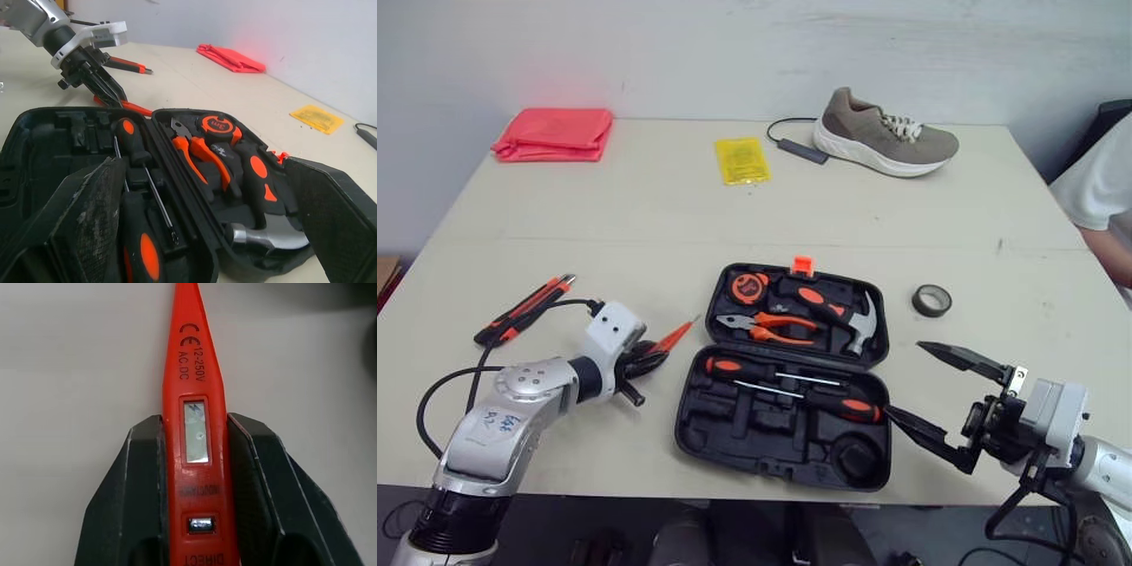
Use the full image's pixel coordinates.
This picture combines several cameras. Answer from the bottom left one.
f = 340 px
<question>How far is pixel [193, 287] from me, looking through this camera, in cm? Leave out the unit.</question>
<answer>10.5</answer>
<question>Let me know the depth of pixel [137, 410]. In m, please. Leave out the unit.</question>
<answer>0.105</answer>
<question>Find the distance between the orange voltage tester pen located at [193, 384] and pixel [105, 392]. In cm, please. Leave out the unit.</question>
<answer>3.0</answer>
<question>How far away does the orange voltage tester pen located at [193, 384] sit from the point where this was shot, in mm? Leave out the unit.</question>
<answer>93</answer>
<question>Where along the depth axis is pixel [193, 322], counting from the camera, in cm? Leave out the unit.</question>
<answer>10.0</answer>
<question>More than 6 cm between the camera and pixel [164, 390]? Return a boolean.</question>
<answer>True</answer>
